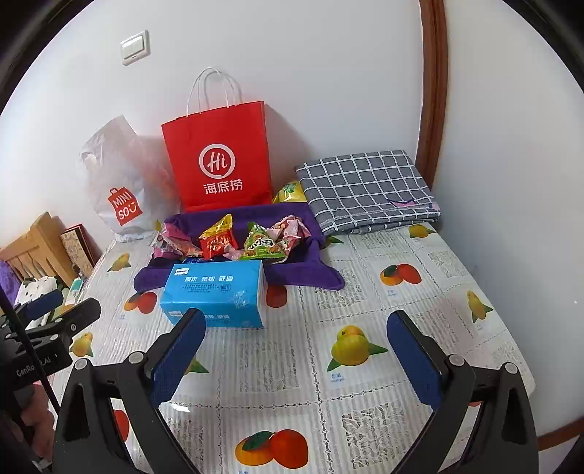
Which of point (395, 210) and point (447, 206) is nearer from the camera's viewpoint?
point (395, 210)

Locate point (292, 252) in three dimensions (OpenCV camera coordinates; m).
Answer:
(-0.008, 0.008, 0.413)

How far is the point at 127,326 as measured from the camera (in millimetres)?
302

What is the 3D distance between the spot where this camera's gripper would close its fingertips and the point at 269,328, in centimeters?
20.3

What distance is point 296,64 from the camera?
41.1cm

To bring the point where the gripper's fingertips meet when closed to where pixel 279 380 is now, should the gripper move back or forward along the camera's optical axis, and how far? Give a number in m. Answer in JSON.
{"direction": "forward", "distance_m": 0.117}

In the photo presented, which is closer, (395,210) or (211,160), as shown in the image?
(211,160)

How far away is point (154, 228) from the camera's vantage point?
0.50m

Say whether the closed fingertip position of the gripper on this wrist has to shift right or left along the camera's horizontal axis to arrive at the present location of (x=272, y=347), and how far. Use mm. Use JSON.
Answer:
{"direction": "left", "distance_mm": 35}

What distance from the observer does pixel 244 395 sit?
0.753 ft

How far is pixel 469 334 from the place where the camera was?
25.6 centimetres

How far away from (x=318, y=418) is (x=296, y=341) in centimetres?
11.5

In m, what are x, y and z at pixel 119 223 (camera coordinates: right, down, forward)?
(-0.465, -0.064, 0.454)

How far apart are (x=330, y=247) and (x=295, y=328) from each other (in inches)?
7.44

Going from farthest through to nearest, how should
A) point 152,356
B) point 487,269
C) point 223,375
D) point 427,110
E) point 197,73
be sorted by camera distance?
point 427,110 → point 487,269 → point 197,73 → point 223,375 → point 152,356

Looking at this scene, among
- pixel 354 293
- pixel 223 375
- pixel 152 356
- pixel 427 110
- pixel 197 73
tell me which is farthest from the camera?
pixel 427 110

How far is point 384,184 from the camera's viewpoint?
54.3 cm

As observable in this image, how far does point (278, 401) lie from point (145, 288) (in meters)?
0.33

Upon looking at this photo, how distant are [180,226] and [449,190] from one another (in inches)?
29.20

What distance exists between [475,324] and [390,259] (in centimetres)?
20.7

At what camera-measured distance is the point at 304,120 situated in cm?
51.5

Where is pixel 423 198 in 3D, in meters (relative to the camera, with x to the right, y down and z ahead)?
(0.333, -0.131, 0.516)

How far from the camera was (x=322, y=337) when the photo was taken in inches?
11.63

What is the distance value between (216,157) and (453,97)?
2.089ft

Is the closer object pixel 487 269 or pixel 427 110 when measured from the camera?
pixel 487 269

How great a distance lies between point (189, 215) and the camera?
1.692 ft

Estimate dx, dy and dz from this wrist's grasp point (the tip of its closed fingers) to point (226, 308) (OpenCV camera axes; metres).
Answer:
(-0.096, 0.045, 0.156)
